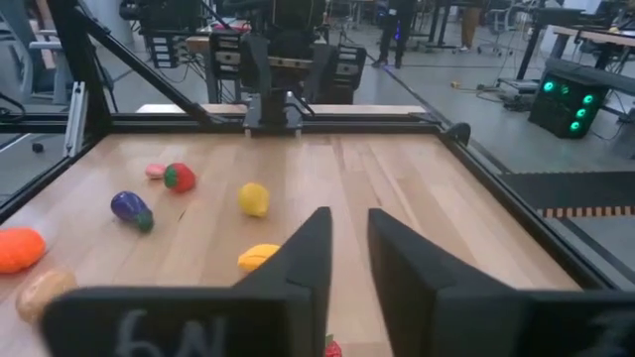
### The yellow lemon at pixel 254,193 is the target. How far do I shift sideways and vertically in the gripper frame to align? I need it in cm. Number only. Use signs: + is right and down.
[-9.5, 12.2]

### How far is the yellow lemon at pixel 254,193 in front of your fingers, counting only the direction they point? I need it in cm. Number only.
30.9

